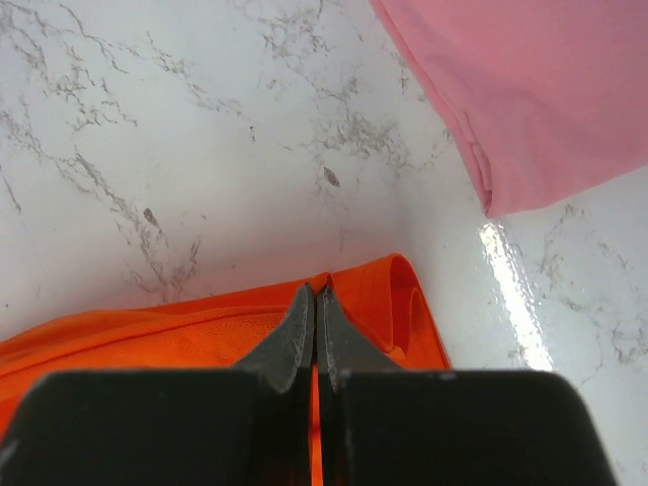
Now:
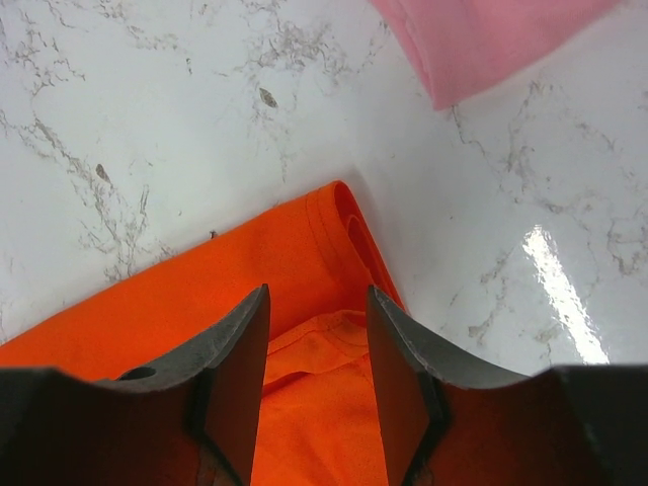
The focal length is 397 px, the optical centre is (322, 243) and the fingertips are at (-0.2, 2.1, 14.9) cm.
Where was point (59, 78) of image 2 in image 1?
[107, 119]
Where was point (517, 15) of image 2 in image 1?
[569, 161]
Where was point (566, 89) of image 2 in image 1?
[594, 215]
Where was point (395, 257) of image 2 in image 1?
[440, 327]
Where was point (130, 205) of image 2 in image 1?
[179, 251]
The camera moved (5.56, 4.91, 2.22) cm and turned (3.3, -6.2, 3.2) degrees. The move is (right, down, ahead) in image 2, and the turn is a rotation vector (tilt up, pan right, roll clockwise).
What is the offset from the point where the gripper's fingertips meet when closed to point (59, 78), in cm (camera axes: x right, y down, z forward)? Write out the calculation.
Same point in image 1: (107, 119)
Lens distortion: small
Corrected for the turn = (107, 119) rotated by (-3.3, 6.2, -3.2) degrees = (157, 159)
Disparity in x = 157 - 59 = 98 px
Pixels from centre = 157 - 322 = -165 px
Depth = (focal length * move right - pixels from centre * move ahead) / disparity = (397 * 5.56 - (-165) * 2.22) / 98 = (2207.32 - (-366.3)) / 98 = 2573.62 / 98 = 26.3 cm
Right of the camera ≈ -17.7 cm
Down from the camera ≈ -11.1 cm
Offset = (right, down, depth) - fingertips = (-17.7, -11.1, 26.3) - (-0.2, 2.1, 14.9) = (-17.5, -13.2, 11.4) cm
Between the fingers? no
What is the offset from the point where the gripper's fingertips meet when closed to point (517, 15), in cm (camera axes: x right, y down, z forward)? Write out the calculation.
Same point in image 1: (569, 161)
Lens distortion: small
Corrected for the turn = (569, 161) rotated by (-3.3, 6.2, -3.2) degrees = (625, 163)
Disparity in y = 163 - 15 = 148 px
Pixels from centre = 163 - 243 = -80 px
Depth = (focal length * move down - pixels from centre * move ahead) / disparity = (397 * 4.91 - (-80) * 2.22) / 148 = (1949.27 - (-177.6)) / 148 = 2126.87 / 148 = 14.4 cm
Right of the camera ≈ 7.2 cm
Down from the camera ≈ -8.4 cm
Offset = (right, down, depth) - fingertips = (7.2, -8.4, 14.4) - (-0.2, 2.1, 14.9) = (7.4, -10.5, -0.5) cm
Between the fingers? no
